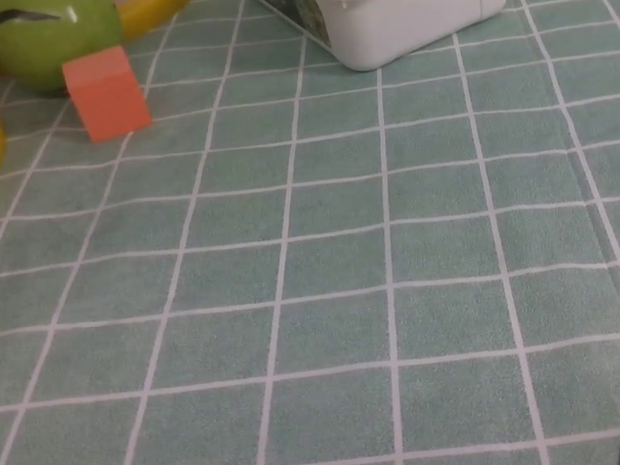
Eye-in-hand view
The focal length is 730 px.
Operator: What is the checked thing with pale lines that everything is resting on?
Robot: A green checked cloth
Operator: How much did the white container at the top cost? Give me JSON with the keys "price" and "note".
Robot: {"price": null, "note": "The photo doesn't show what it cost, so I can't tell."}
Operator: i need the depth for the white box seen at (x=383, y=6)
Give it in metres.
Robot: Approximately 0.418 m.
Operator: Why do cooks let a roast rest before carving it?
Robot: Resting helps the meat hold on to its juices, so less runs out when it is cut.
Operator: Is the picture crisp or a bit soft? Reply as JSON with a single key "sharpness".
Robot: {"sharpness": "a bit soft"}
